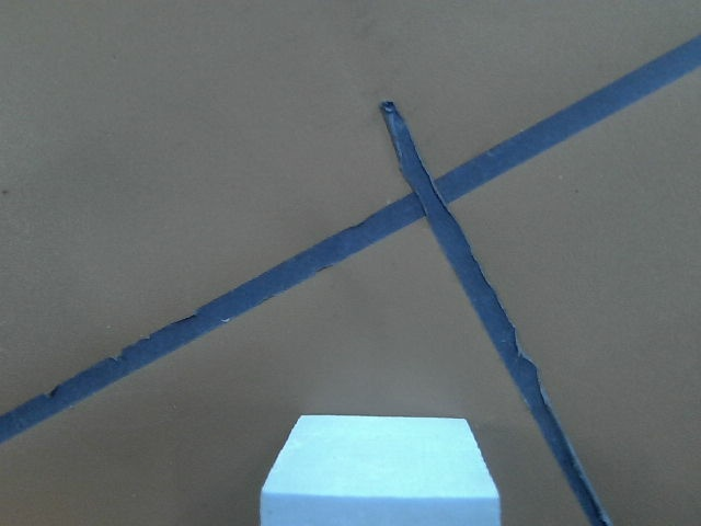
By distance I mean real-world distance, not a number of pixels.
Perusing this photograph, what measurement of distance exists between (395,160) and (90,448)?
0.530ft

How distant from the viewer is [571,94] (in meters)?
0.179

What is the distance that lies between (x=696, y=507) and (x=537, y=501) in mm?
56

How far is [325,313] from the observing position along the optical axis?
0.189 m

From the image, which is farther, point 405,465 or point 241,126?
point 241,126

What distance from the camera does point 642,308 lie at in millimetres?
179

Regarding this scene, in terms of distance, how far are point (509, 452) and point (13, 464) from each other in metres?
0.193

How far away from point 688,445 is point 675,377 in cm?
2.5

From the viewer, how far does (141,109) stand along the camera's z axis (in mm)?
192

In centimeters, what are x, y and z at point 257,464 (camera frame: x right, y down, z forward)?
(-3.5, 7.5, 19.3)

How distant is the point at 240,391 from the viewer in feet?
0.632

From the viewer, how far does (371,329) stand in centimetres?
18.8

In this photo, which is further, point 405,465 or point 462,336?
point 462,336

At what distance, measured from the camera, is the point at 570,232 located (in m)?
0.181

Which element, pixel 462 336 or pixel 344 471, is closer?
pixel 344 471

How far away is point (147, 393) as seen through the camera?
0.642 feet

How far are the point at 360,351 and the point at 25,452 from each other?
139 mm

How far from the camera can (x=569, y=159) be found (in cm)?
18.0

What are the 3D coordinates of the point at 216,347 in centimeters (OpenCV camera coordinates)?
(-5.1, 3.1, 19.3)

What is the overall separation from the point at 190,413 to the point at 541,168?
158mm

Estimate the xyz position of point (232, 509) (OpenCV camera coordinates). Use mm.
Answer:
(-45, 93, 194)
